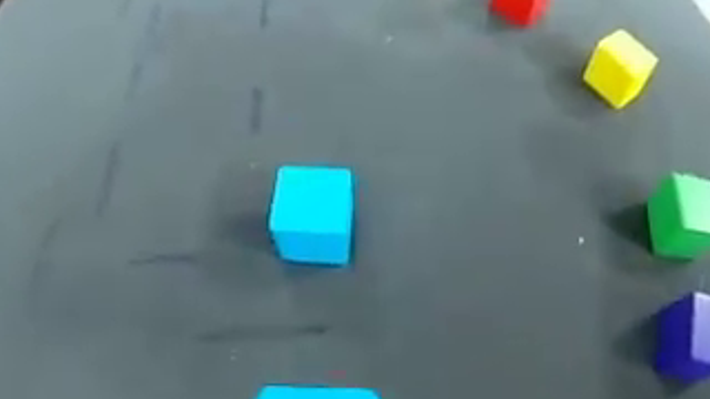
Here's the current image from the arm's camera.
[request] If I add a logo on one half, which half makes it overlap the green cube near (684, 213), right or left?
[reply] right
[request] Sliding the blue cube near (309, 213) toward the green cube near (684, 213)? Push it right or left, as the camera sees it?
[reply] right
